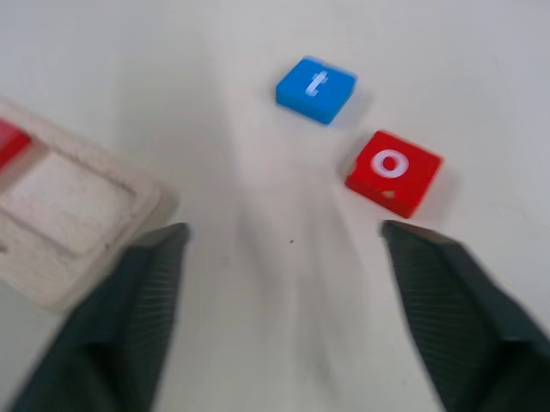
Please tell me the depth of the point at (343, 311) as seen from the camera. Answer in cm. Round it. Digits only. 12
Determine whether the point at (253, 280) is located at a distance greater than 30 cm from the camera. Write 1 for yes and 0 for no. 0
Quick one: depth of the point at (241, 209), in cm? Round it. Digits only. 14
